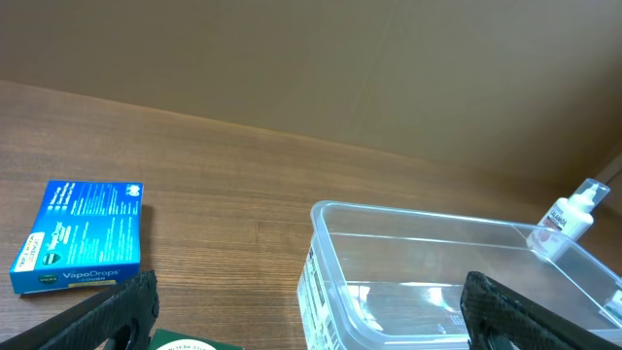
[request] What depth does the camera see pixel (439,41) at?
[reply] ~23.0 in.
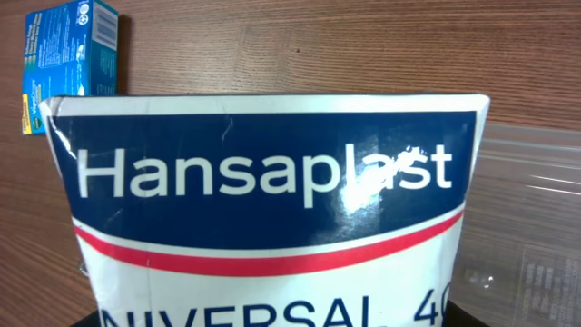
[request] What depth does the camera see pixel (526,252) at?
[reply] ~6.3 in.
